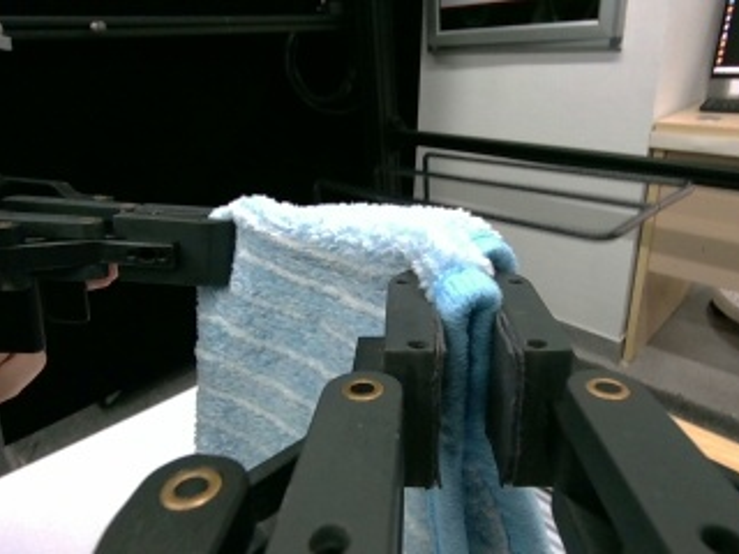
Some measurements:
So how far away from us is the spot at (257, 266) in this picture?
0.17 meters
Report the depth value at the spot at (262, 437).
0.17 meters
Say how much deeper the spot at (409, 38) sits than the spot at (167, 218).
1.31 meters
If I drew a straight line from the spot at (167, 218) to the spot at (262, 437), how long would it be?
0.08 meters
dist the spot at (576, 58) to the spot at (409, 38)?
0.49 meters
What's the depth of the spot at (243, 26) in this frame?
1.23 meters
